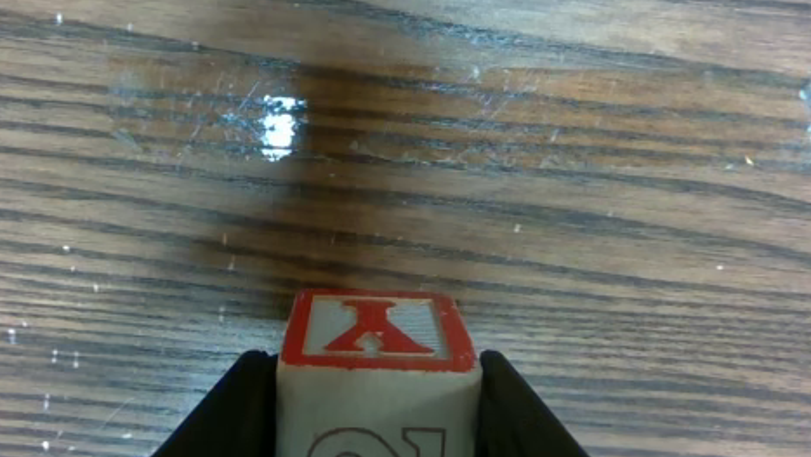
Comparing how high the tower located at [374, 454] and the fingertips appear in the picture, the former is lower.
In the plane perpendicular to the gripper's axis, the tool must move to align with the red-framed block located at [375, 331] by 0.2 inches to the right and 0.5 inches up.
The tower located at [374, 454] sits 0.7 inches from the gripper's fingertips.
